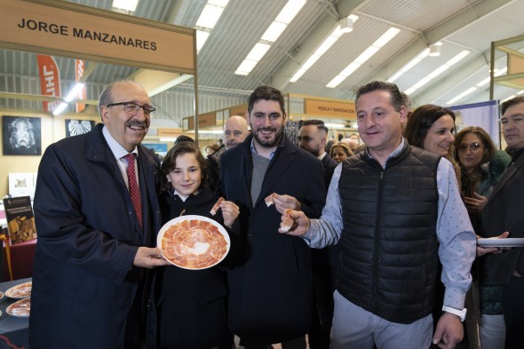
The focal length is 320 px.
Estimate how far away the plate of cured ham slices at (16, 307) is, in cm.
205.8
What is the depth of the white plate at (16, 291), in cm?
228.9
